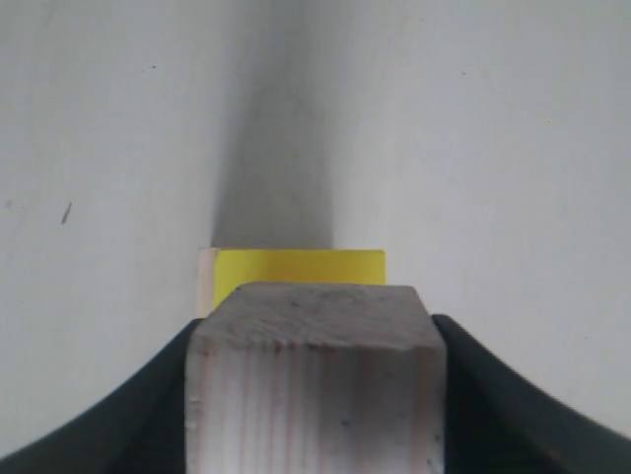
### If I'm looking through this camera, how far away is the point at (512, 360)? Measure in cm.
~32.9 cm.

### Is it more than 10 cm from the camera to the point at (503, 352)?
Yep.

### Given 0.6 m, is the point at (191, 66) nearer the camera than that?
Yep.

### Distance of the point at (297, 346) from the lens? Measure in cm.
~8.4 cm.

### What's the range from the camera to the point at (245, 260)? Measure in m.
~0.170 m.

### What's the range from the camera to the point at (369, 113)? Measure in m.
~0.333 m.

